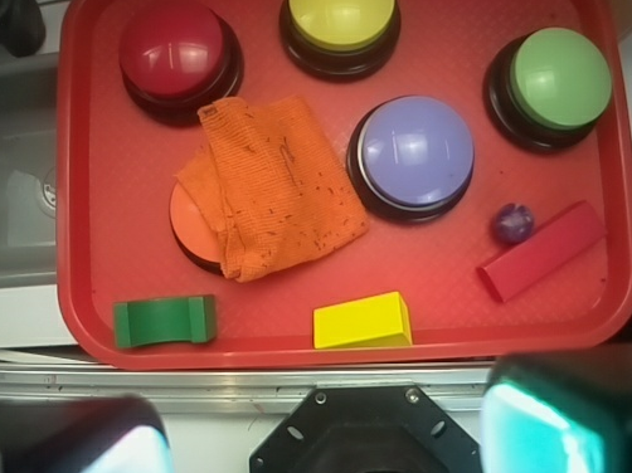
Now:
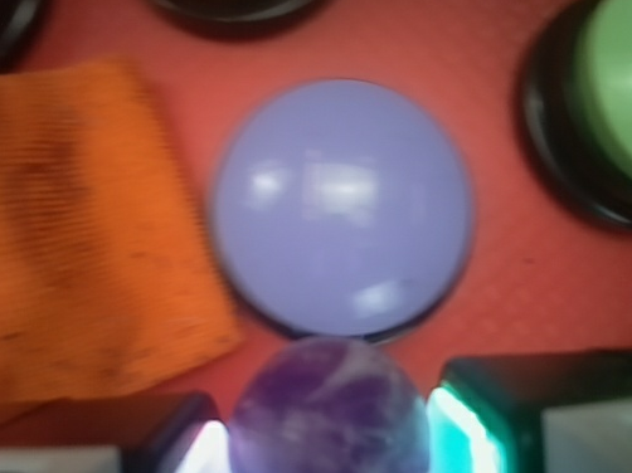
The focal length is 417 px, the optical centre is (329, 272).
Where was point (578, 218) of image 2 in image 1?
[523, 149]
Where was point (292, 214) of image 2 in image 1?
[399, 154]
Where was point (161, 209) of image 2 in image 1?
[326, 165]
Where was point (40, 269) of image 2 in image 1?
[294, 188]
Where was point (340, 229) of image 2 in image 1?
[420, 158]
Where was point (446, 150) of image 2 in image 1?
[458, 121]
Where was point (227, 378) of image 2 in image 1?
[363, 247]
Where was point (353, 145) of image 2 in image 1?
[420, 123]
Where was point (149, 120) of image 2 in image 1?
[313, 124]
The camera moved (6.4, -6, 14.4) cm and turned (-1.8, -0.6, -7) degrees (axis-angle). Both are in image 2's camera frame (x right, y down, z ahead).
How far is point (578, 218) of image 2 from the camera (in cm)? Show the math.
Same point in image 1: (523, 149)
Lens distortion: too large to triangulate
Estimated depth ≈ 14.2 cm
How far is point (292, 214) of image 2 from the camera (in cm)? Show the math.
Same point in image 1: (399, 154)
Lens distortion: small
Without the rotation = (399, 154) rotated by (1.8, 0.6, 7) degrees = (419, 149)
Shift in x = 419 - 292 = 127 px
Pixels from centre = 419 - 329 = 90 px
Depth = (focal length * move right - pixels from centre * move ahead) / shift = (417 * 6.4 - 90 * 14.4) / 127 = (2668.8 - 1296) / 127 = 1372.8 / 127 = 10.8 cm
